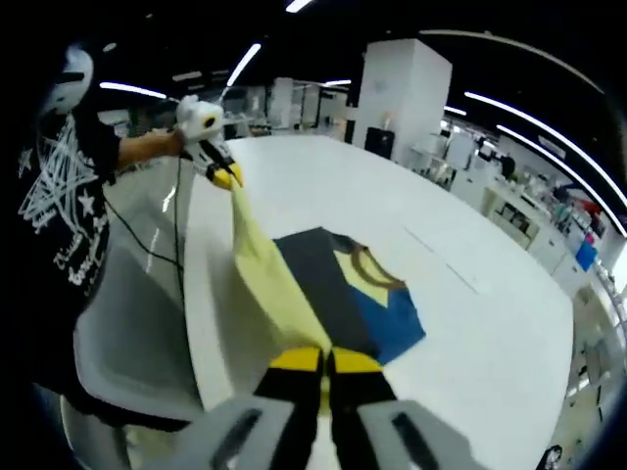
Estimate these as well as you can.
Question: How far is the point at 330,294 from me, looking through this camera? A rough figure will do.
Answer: 14 in.

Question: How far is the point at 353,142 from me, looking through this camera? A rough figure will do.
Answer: 129 in.

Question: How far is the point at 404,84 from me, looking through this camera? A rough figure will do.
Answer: 82 in.

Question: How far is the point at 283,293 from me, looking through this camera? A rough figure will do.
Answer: 6 in.

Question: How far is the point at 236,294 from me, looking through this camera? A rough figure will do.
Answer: 13 in.

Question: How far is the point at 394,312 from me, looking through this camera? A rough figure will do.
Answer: 13 in.

